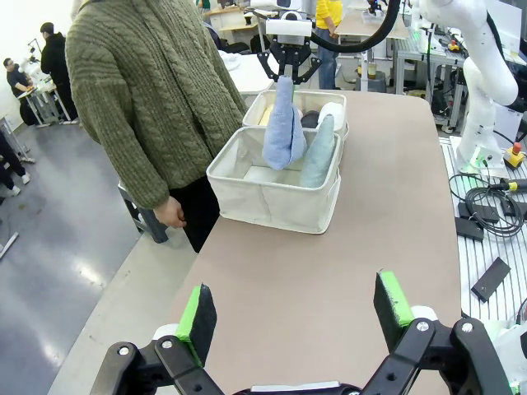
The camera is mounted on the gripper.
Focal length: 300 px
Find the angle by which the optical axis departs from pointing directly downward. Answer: 47 deg
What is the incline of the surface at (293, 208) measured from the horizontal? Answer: 88 deg
